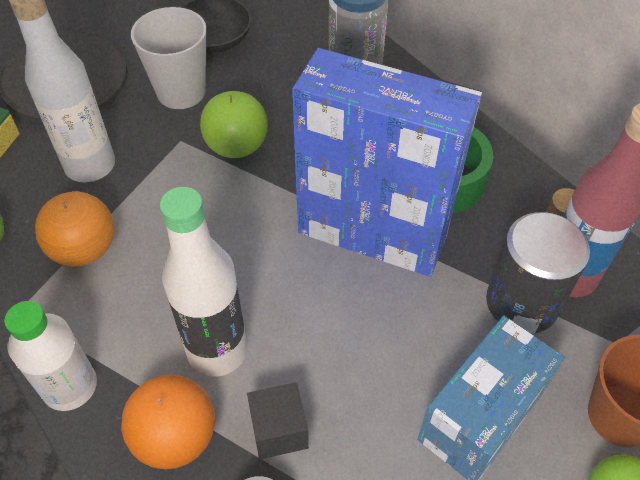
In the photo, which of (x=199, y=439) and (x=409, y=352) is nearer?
(x=199, y=439)

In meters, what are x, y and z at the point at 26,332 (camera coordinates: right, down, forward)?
(-0.234, 0.074, 0.581)

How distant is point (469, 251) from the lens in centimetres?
78.6

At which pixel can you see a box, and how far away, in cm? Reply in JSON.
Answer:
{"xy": [379, 157], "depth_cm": 65.1}

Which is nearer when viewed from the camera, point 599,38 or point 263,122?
point 263,122

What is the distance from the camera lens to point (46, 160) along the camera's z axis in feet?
2.822

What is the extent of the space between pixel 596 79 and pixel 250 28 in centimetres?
46.9

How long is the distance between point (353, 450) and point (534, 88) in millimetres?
648

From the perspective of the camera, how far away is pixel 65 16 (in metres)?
1.014

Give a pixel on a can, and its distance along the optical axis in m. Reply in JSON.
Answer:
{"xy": [537, 270], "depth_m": 0.642}

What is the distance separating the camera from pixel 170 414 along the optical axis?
0.603m

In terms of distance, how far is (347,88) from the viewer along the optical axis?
0.625 meters

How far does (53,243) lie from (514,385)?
0.457 metres

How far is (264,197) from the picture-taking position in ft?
2.717

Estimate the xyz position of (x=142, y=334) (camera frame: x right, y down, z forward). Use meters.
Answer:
(-0.177, 0.094, 0.727)

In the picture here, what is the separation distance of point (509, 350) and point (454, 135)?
0.192 meters

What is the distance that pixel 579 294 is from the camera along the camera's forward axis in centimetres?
74.9

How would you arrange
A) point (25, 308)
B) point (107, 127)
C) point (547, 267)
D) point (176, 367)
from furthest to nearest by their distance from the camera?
1. point (107, 127)
2. point (176, 367)
3. point (547, 267)
4. point (25, 308)

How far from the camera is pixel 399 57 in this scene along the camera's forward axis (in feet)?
3.170
